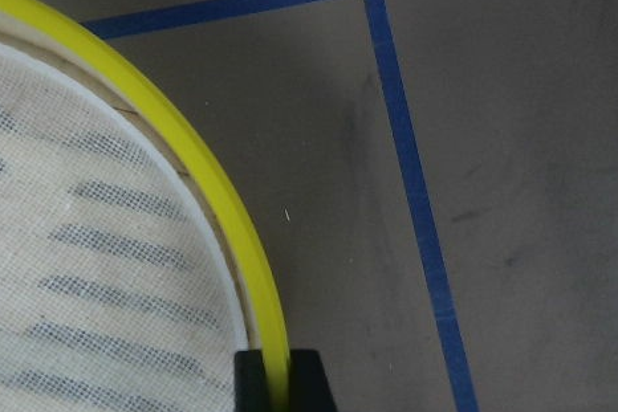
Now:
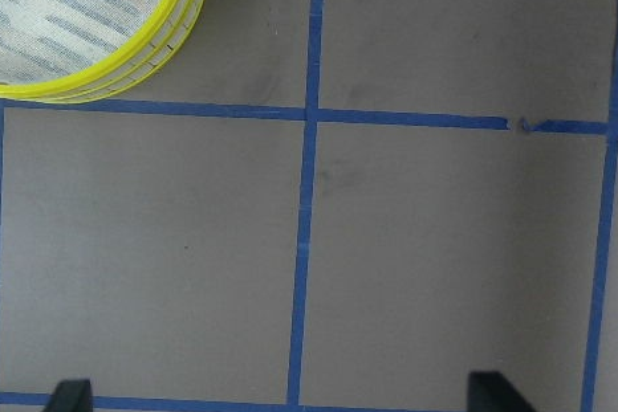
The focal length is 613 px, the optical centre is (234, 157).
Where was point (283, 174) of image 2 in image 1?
out of view
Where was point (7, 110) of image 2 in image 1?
out of view
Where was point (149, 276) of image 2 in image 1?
out of view
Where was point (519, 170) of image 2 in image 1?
out of view
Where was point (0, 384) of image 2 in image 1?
out of view
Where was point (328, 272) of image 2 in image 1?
out of view
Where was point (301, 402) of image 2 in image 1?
out of view
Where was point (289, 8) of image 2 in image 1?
[402, 319]
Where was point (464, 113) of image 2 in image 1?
out of view
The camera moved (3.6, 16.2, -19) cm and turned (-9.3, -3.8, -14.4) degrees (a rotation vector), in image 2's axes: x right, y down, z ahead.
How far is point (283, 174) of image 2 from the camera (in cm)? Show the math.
Same point in image 1: out of view, so can't triangulate
Depth ≈ 48.1 cm
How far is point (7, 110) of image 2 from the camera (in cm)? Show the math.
Same point in image 1: out of view, so can't triangulate
Depth ≈ 47.8 cm
